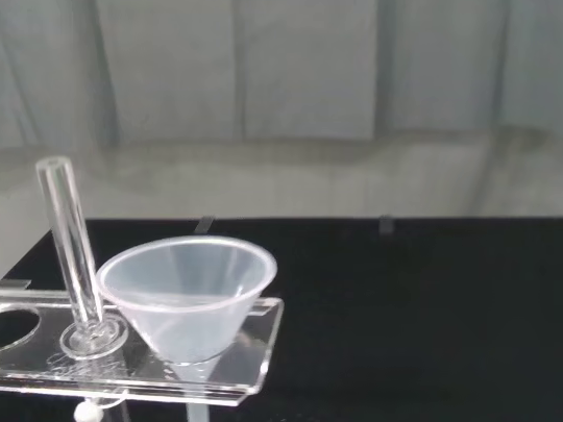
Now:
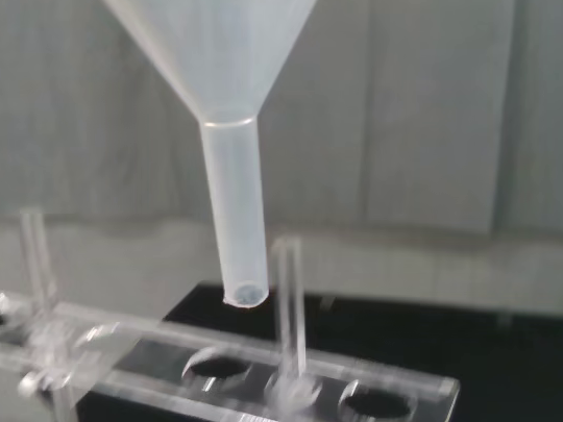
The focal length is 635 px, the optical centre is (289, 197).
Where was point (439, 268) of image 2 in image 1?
[329, 180]
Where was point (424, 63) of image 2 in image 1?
out of view
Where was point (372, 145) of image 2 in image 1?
[246, 52]
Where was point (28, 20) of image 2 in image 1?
out of view
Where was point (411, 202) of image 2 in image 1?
[294, 113]
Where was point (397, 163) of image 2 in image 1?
[275, 70]
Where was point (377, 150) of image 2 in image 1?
[253, 57]
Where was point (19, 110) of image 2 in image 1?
out of view
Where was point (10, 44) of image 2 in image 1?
out of view
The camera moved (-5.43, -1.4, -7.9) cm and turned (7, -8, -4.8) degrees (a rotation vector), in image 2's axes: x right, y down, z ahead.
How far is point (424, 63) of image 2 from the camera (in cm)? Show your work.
Same point in image 1: out of view, so can't triangulate
Estimated depth ≈ 101.9 cm
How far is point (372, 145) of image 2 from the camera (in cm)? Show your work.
Same point in image 1: (246, 52)
Lens distortion: small
Without the rotation = (246, 52) rotated by (-7, 8, 4.8) degrees = (344, 132)
Parallax in x = 344 - 372 = -28 px
Pixels from centre = 344 - 289 = 55 px
Depth = (focal length × move right - pixels from centre × move ahead) / parallax = (635 × (-5.43) - 55 × (-7.9)) / (-28) = (-3448.05 - (-434.5)) / (-28) = -3013.55 / (-28) = 107.6 cm
